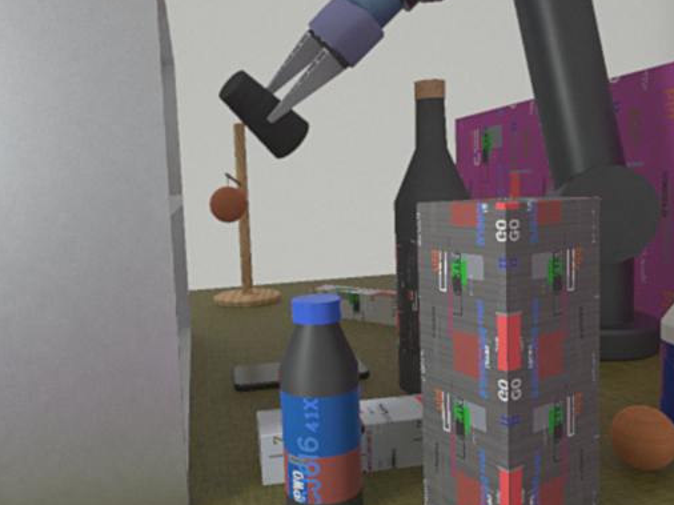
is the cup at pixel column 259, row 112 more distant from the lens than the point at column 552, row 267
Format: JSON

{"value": true}

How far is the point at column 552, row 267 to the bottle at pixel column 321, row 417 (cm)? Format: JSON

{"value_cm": 15.6}

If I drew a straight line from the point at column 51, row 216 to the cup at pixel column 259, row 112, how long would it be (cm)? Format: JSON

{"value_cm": 44.2}

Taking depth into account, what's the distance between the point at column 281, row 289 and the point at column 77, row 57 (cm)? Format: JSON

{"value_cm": 90.5}

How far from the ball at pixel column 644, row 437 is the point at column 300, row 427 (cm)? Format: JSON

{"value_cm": 23.1}

